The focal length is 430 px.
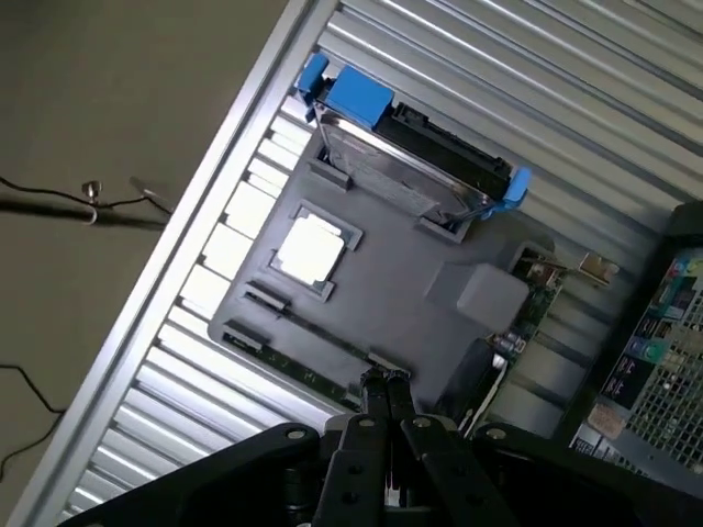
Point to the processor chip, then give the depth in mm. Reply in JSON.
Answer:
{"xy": [312, 247], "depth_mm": 336}

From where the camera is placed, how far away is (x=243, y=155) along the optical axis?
35.8 cm

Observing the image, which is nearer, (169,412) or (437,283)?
(437,283)

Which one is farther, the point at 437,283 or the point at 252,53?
the point at 252,53

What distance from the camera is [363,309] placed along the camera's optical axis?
1.144ft

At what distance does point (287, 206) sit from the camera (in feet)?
1.14

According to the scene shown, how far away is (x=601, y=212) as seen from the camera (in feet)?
1.16

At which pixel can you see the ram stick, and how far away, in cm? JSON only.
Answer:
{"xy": [291, 370], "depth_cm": 33.2}

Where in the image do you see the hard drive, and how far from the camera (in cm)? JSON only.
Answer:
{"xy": [406, 143], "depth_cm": 20.1}

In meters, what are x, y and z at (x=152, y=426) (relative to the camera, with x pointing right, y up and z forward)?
(-0.167, -0.133, 0.361)

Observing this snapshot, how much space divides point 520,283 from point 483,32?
251 millimetres

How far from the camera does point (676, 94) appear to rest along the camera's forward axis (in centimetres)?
35.0

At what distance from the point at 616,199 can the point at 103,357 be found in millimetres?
446

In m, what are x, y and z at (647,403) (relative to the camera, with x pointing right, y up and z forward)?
(0.202, -0.092, 0.291)

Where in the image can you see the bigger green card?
(529,312)

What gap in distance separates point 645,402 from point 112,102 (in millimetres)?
1362

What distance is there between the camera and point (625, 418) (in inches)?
11.91

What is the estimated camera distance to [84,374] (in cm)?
120.6

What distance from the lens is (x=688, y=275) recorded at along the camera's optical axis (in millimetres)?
313

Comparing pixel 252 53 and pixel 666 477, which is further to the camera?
pixel 252 53

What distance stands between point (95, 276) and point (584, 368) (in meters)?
1.24
